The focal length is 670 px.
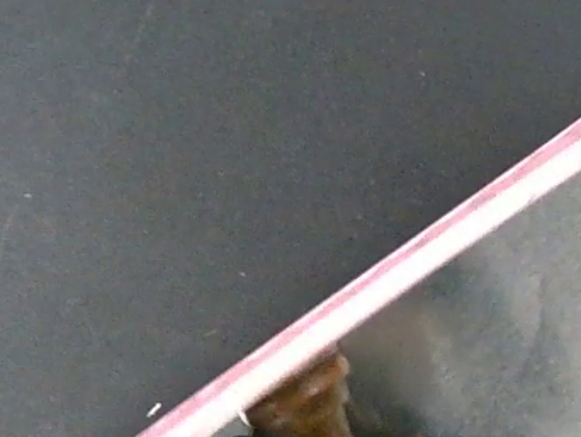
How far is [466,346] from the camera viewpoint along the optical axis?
0.100 m

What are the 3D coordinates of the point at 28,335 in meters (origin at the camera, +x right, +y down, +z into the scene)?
(-0.043, 0.019, 0.111)

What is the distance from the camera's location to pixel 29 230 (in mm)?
112

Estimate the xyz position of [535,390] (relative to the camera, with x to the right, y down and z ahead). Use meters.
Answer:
(0.037, 0.026, 0.098)

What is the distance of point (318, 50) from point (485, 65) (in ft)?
0.087

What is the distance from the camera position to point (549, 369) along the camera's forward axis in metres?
0.098

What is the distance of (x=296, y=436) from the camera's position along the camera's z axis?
8.7cm

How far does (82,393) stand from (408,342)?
0.053m

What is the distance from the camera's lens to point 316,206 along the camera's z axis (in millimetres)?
106

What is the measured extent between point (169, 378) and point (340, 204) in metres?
0.039

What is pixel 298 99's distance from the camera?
108 millimetres

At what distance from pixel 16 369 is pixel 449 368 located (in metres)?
0.070

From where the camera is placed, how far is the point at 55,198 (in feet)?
0.367

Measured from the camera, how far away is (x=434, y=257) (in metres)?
0.101

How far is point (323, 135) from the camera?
107 mm

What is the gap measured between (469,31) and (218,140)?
1.71 inches

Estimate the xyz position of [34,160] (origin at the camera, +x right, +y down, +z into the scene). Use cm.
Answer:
(-4.2, -0.9, 11.3)
